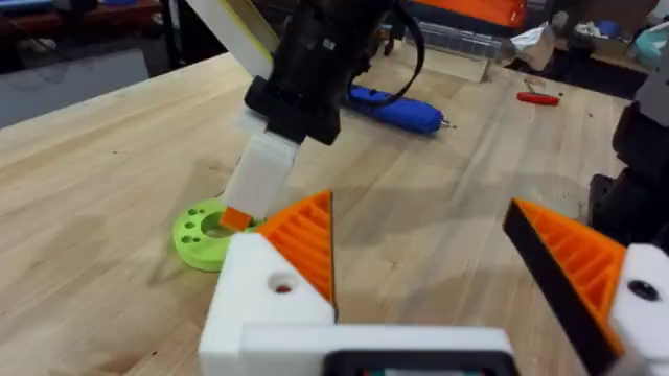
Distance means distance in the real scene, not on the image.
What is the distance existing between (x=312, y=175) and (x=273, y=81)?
0.236 m

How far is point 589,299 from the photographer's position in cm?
11.7

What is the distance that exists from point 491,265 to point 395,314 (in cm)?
12.7

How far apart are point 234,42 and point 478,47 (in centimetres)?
65.1

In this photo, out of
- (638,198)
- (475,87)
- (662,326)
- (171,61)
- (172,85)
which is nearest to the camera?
(662,326)

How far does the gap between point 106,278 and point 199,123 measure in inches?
11.28

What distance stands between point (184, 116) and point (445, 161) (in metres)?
0.393

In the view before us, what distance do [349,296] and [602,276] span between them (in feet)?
0.804

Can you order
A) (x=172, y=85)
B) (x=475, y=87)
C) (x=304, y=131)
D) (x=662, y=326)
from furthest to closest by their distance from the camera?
(x=475, y=87) → (x=172, y=85) → (x=304, y=131) → (x=662, y=326)

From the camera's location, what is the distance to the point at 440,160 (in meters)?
0.545

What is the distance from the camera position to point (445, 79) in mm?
794

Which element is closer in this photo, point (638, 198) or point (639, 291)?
point (639, 291)

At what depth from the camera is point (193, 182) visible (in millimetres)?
453

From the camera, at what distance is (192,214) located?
15.31 inches

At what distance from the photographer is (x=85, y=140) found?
19.72 inches

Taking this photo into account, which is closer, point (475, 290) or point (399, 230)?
point (475, 290)

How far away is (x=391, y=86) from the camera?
2.432ft

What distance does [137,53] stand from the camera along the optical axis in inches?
55.81

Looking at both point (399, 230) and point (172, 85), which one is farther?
point (172, 85)

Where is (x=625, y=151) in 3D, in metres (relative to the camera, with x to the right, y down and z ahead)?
(0.289, -0.039, 0.373)

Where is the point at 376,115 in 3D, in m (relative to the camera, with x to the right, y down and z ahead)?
(0.072, -0.121, 0.605)

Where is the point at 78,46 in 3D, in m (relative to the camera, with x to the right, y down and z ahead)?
(-0.863, -0.496, 1.298)

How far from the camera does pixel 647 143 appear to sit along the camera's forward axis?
0.353m
